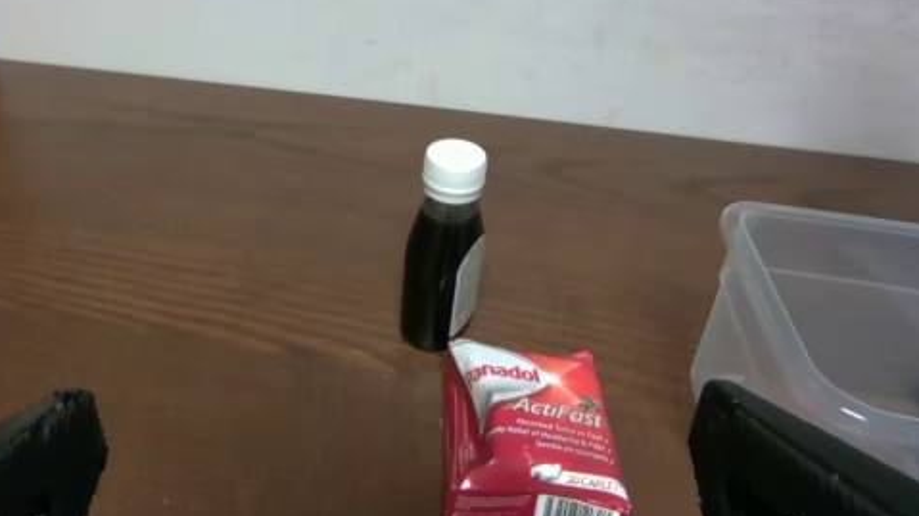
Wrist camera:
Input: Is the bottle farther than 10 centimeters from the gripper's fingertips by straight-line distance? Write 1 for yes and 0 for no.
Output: 1
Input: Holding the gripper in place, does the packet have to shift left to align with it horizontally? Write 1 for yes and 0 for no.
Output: 1
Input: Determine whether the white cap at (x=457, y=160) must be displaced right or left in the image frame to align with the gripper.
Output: left
